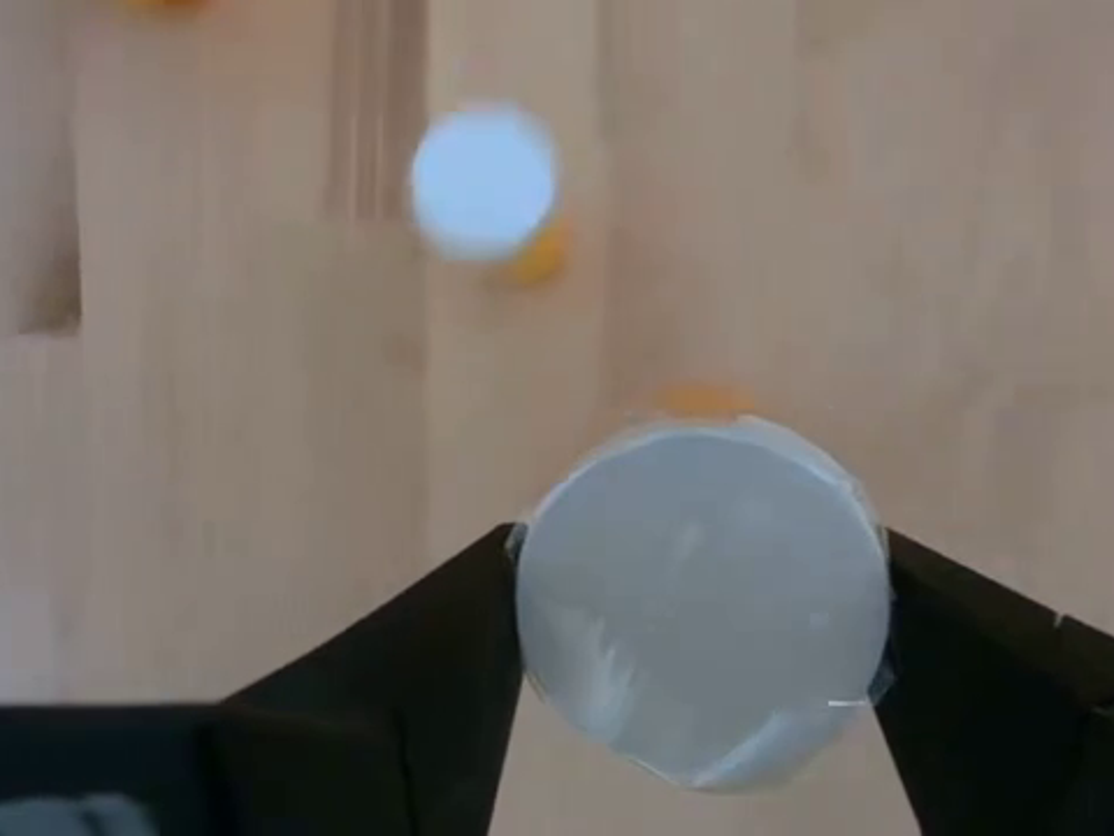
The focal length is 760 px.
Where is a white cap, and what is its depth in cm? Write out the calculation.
Position in the image: (483, 154)
Edge pixels: (483, 105), (483, 258)
Apparent size = 258 - 105 = 153 px
Physical size ≈ 2.7 cm
Depth = focal length · physical size / apparent size = 760 · 2.7 / 153 = 13.4 cm
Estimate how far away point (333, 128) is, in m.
0.19
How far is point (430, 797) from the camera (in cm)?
6.7
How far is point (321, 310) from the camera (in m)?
0.20
